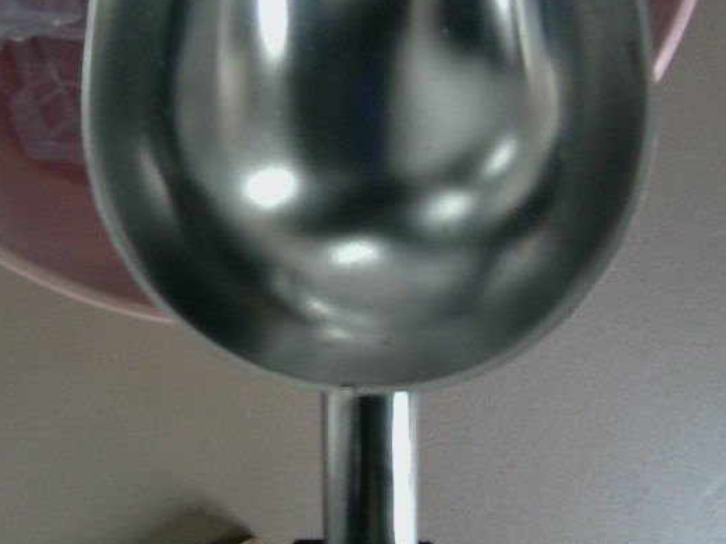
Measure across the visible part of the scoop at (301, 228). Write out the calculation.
Physical span ≈ 9.6 cm
Endpoints: (107, 228), (623, 228)
Span in the image = 623 − 107 = 516 px
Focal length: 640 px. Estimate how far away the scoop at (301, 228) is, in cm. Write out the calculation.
Distance = focal length × physical span ÷ span in the image = 640 × 9.6 ÷ 516 = 11.9 cm
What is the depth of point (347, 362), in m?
0.111
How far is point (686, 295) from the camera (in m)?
0.256
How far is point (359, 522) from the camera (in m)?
0.100
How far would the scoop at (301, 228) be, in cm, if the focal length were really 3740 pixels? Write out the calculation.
Distance = focal length × physical span ÷ span in the image = 3740 × 9.6 ÷ 516 = 69.6 cm
